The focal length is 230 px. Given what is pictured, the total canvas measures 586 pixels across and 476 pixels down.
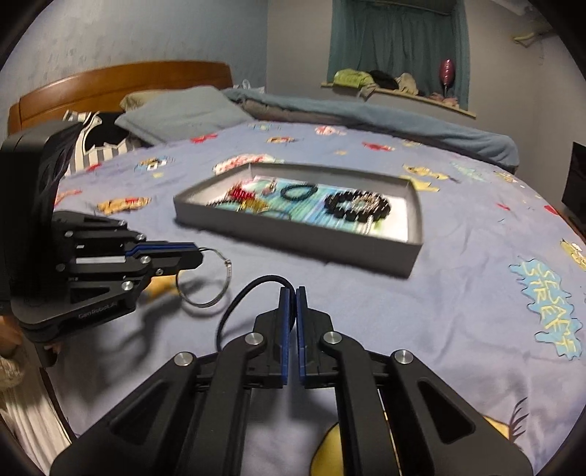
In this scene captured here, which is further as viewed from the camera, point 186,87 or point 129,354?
point 186,87

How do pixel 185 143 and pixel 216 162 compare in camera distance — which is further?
pixel 185 143

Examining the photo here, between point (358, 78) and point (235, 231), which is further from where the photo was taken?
point (358, 78)

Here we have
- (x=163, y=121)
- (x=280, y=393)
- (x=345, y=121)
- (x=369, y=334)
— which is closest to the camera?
(x=280, y=393)

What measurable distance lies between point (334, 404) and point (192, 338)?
4.15 inches

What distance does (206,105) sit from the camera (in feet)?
3.248

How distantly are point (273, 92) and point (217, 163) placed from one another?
2247 mm

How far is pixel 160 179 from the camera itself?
42.9cm

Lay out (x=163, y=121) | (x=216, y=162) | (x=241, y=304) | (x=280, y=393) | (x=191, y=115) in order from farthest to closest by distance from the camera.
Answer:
(x=191, y=115), (x=163, y=121), (x=216, y=162), (x=241, y=304), (x=280, y=393)

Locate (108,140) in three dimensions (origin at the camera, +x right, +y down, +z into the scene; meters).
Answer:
(-0.830, -0.454, 0.705)

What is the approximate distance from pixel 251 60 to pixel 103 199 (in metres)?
2.217

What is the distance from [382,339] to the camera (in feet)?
0.414

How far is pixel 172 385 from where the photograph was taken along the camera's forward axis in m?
0.051

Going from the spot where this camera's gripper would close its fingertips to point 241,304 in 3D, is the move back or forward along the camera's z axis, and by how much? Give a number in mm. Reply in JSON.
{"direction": "forward", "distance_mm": 31}

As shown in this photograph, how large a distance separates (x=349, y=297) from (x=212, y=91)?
4.700 feet

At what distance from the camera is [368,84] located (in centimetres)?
172.5

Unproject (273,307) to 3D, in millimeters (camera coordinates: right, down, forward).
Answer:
(-12, 49, 158)

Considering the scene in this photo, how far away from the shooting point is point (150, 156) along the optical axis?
59.9cm

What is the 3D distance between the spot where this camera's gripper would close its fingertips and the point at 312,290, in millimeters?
45

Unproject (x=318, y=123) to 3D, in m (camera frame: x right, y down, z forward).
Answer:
(0.156, -0.637, 1.107)

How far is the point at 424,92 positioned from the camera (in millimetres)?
1881

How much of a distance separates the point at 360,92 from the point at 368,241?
231.6 centimetres

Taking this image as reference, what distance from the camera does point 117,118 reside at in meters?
0.722

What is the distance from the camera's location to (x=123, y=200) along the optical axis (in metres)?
0.333

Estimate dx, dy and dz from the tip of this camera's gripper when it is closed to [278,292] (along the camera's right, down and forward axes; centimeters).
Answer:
(-1.0, 0.4, 4.2)

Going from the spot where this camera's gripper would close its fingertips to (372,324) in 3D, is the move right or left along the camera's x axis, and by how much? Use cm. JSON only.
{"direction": "right", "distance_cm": 5.5}

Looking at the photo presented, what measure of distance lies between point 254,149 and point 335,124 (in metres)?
0.678
